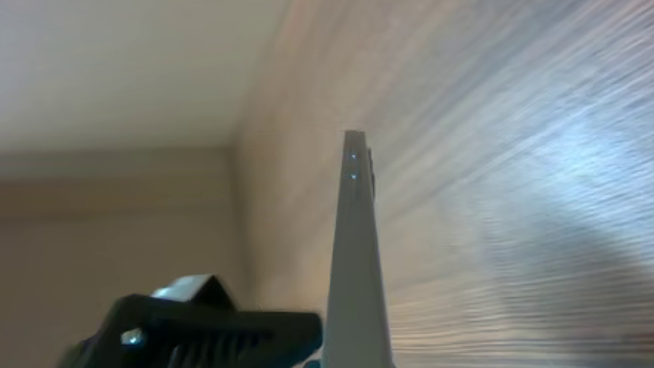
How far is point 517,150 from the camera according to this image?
0.245 metres

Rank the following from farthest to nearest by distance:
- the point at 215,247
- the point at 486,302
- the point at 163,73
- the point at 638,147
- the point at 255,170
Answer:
1. the point at 215,247
2. the point at 255,170
3. the point at 163,73
4. the point at 486,302
5. the point at 638,147

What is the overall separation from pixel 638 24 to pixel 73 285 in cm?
82.0

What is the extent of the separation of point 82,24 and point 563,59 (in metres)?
0.492

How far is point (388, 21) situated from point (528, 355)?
9.60 inches

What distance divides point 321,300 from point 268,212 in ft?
0.682

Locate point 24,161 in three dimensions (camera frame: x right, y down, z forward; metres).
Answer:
(-0.491, -0.035, 0.804)

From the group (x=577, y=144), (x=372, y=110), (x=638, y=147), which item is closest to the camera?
(x=638, y=147)

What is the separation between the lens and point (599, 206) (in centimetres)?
20.1

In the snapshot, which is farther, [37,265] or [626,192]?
[37,265]

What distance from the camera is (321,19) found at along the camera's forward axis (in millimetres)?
465

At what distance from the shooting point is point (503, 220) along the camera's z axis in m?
0.257

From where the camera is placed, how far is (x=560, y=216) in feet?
0.728

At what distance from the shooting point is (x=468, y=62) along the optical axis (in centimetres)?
27.6

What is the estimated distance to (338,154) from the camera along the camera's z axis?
17.93 inches

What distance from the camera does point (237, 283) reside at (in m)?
0.858

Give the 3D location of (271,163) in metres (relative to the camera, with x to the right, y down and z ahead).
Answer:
(-0.074, -0.027, 0.658)

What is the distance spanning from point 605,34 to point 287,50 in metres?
0.412

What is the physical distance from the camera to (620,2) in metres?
0.188

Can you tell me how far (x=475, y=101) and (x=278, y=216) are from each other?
0.417 m

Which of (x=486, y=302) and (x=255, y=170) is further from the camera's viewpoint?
(x=255, y=170)

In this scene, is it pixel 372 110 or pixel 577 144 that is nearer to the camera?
pixel 577 144

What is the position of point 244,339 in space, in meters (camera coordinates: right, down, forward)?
(-0.024, 0.046, 0.141)
